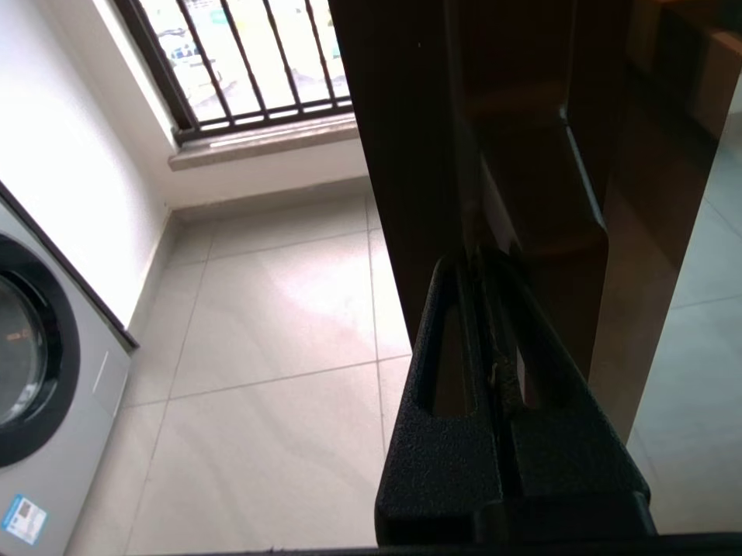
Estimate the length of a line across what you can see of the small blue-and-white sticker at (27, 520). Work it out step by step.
Real size ≈ 8.0 cm
Edge pixels: (8, 510), (41, 528)
Size in pixels = √((41 − 8)² + (528 − 510)²) = 38 px
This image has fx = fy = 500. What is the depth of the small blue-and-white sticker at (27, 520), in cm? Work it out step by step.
Distance = focal length × real size ÷ size in pixels = 500 × 8.0 ÷ 38 = 105.3 cm
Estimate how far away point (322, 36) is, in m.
1.70
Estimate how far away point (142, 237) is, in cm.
170.9
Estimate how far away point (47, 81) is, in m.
1.40
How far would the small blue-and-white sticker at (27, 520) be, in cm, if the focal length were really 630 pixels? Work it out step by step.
Distance = focal length × real size ÷ size in pixels = 630 × 8.0 ÷ 38 = 132.6 cm
